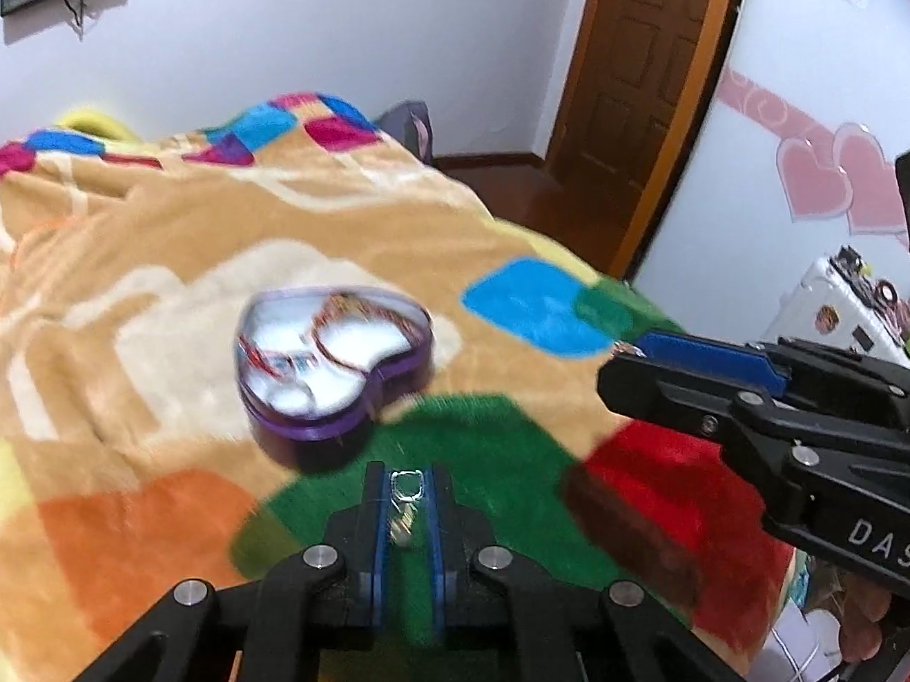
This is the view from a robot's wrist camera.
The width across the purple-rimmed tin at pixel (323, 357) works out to 0.092 metres.
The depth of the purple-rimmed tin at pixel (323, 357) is 0.202 metres.
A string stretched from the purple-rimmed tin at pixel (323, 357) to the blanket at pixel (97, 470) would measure 0.122 metres.
